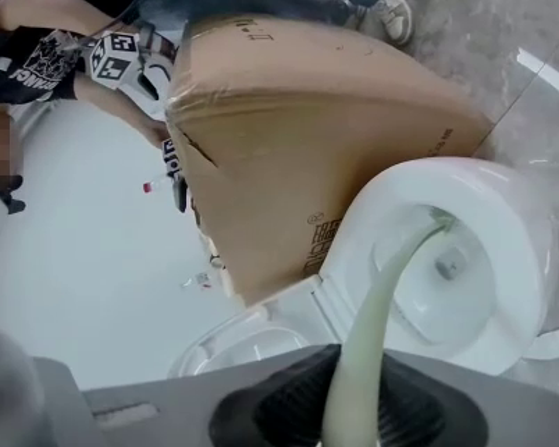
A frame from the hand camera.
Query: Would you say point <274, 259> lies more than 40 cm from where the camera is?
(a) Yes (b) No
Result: (a)
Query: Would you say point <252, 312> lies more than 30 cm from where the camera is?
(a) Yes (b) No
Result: (a)
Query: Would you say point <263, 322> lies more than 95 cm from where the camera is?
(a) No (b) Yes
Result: (a)
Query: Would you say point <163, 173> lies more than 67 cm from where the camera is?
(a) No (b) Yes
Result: (b)
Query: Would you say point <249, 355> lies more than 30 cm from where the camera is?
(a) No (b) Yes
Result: (b)
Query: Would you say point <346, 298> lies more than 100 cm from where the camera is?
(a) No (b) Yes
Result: (a)
